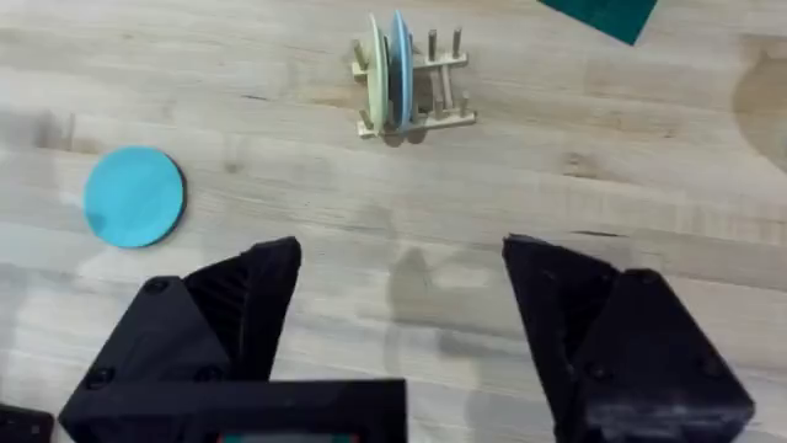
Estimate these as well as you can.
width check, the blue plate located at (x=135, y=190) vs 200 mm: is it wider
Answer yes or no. no
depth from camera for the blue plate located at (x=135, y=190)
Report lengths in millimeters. 508 mm
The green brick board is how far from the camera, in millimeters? 498 mm
